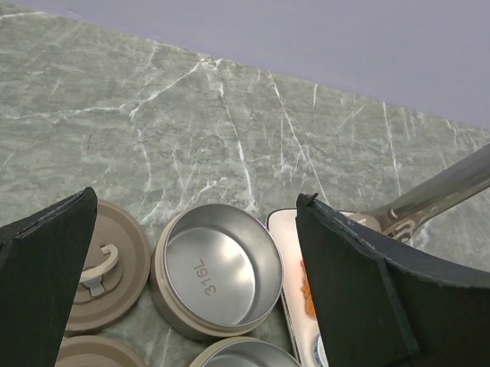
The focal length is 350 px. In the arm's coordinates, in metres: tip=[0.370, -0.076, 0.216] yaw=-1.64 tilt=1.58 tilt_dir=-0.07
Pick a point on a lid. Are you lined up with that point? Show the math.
Lid: at (98, 258)
Going straight down, the gripper lands at: (122, 319)
Offset right in the image ≈ -0.029 m
Offset up in the image ≈ 0.043 m
Image right, in the arm's axes = (cos(yaw), sin(yaw)) = (cos(-1.64), sin(-1.64)) = (-0.069, -0.998)
Image up, in the arm's axes = (-sin(yaw), cos(yaw)) = (0.998, -0.069)
Move = offset right × image right + offset up × image up = -0.029 × (-0.069, -0.998) + 0.043 × (0.998, -0.069) = (0.045, 0.026) m
Goal = tip + move = (0.370, -0.076) + (0.045, 0.026) = (0.415, -0.050) m
Length of the move = √(0.045² + 0.026²) = 0.052 m
Lined up (within 0.02 m)? 0.052 ≥ 0.02, so no
